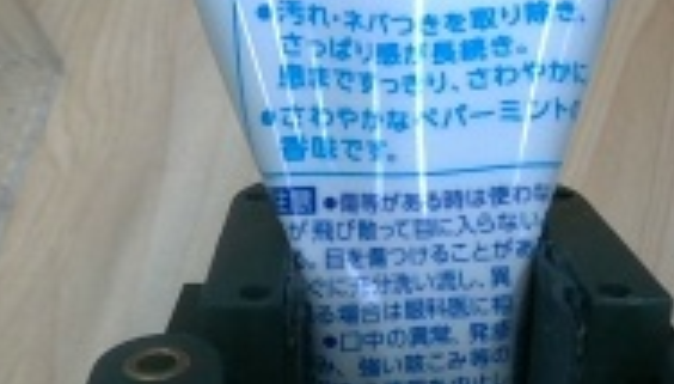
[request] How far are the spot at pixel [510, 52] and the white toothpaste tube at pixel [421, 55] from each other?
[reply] About 1.0 centimeters.
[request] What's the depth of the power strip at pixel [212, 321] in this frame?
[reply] Not in view.
